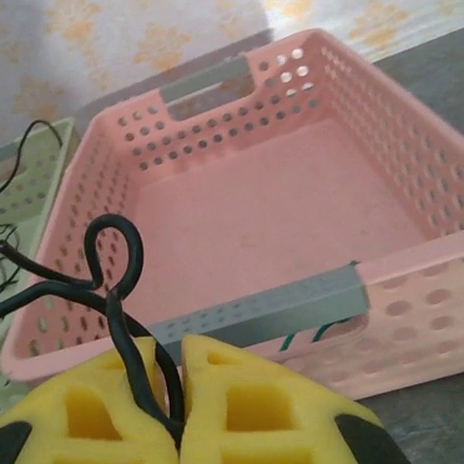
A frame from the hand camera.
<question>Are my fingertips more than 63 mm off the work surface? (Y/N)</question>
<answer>Y.</answer>
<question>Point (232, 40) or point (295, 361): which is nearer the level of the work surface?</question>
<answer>Point (295, 361).</answer>
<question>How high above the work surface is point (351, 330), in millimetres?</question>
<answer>51 mm.</answer>
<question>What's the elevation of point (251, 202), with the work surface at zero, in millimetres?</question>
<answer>0 mm.</answer>
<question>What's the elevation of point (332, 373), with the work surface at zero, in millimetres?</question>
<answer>27 mm.</answer>
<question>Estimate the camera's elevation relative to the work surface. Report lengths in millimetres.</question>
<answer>205 mm.</answer>
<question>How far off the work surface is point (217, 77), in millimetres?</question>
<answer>74 mm.</answer>
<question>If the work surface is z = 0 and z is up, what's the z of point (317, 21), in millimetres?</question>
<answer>61 mm.</answer>
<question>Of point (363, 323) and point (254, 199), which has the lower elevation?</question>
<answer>Point (254, 199).</answer>
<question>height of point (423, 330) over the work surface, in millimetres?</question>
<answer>40 mm.</answer>
